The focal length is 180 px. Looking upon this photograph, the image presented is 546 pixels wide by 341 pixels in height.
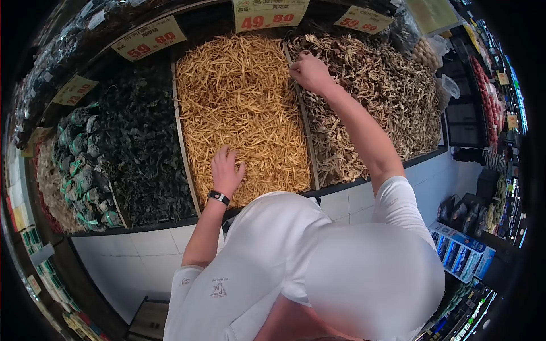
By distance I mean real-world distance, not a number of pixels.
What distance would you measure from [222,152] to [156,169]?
0.796ft

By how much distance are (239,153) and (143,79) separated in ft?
1.428

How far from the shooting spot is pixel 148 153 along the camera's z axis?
1.541 ft

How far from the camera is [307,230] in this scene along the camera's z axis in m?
0.306

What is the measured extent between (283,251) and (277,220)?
87 mm

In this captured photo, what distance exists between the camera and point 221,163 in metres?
0.514

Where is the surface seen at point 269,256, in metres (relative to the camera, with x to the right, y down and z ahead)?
(0.005, 0.132, 0.259)

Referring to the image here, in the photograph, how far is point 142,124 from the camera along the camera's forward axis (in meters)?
0.442

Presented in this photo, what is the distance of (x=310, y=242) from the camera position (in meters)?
0.261

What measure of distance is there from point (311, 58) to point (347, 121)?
195 millimetres

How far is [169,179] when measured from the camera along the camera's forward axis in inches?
21.50

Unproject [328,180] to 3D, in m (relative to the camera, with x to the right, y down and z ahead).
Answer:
(0.239, 0.022, 0.642)

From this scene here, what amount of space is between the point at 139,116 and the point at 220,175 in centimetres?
34.2

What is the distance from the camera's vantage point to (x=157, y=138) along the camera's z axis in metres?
0.473

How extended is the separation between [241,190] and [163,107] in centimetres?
40.7

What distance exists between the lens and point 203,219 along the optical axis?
17.86 inches

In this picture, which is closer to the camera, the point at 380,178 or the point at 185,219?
the point at 380,178

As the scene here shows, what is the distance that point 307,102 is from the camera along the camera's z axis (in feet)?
1.807

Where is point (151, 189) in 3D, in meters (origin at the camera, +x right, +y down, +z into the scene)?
(-0.445, 0.058, 0.574)
